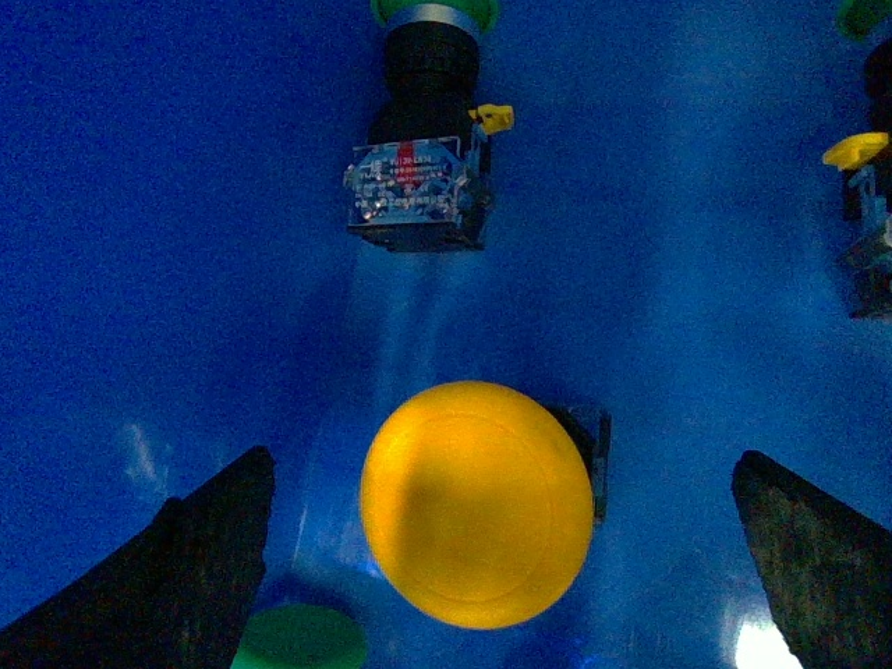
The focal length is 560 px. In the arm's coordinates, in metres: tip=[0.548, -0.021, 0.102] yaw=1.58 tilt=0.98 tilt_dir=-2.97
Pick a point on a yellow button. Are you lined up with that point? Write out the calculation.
Yellow button: at (478, 503)
Going straight down, the gripper lands at: (495, 458)
Gap right in the picture ~ -0.001 m
Gap up in the picture ~ -0.010 m
Picture right, in the arm's axes = (cos(yaw), sin(yaw)) = (cos(1.58), sin(1.58)) = (-0.009, 1.000)
Picture up, in the arm's axes = (-sin(yaw), cos(yaw)) = (-1.000, -0.009)
Move = gap right * picture right + gap up * picture up = -0.001 * (-0.009, 1.000) + (-0.010) * (-1.000, -0.009) = (0.010, -0.001) m
Goal = tip + move = (0.548, -0.021) + (0.010, -0.001) = (0.558, -0.022) m
Distance to move = sqrt(0.010**2 + (-0.001)**2) = 0.010 m
Lined up (within 0.02 m)? 0.010 < 0.02, so yes
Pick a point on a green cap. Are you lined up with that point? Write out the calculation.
Green cap: at (300, 637)
Going straight down, the gripper lands at: (495, 458)
Gap right in the picture ~ -0.062 m
Gap up in the picture ~ -0.033 m
Picture right, in the arm's axes = (cos(yaw), sin(yaw)) = (cos(1.58), sin(1.58)) = (-0.009, 1.000)
Picture up, in the arm's axes = (-sin(yaw), cos(yaw)) = (-1.000, -0.009)
Move = gap right * picture right + gap up * picture up = -0.062 * (-0.009, 1.000) + (-0.033) * (-1.000, -0.009) = (0.034, -0.062) m
Goal = tip + move = (0.548, -0.021) + (0.034, -0.062) = (0.582, -0.083) m
Distance to move = sqrt(0.034**2 + (-0.062)**2) = 0.071 m
Lined up (within 0.02 m)? 0.071 >= 0.02, so no
